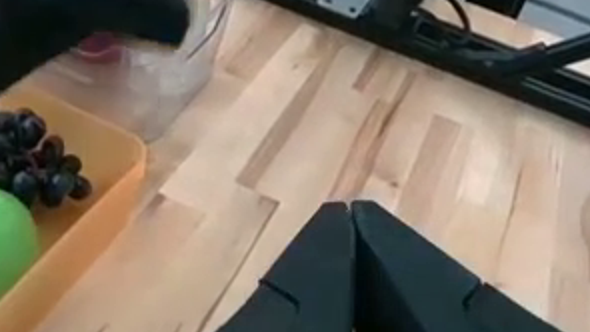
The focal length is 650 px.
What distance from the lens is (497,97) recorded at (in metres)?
0.71

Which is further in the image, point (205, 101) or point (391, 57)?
point (391, 57)

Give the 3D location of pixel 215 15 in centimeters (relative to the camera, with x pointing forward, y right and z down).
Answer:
(55.5, -7.0, -13.2)

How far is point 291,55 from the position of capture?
0.68m

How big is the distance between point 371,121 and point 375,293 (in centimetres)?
55.5

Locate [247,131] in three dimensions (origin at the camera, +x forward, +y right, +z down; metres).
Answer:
(0.584, -0.043, -0.032)

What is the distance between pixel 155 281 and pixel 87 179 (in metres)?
0.09

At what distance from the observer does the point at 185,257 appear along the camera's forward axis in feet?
1.56

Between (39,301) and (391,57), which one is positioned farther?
(391,57)

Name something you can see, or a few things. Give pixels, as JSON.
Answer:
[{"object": "orange tray", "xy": [107, 177]}]

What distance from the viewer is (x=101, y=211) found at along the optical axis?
415 mm

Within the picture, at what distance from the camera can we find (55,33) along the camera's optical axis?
0.30 meters

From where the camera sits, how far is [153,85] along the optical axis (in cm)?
58.7

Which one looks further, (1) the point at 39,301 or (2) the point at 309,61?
(2) the point at 309,61

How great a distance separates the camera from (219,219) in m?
0.51

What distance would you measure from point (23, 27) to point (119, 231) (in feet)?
0.70

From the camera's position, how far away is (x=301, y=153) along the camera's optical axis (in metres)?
0.58

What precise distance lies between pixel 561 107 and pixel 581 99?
1.10 inches
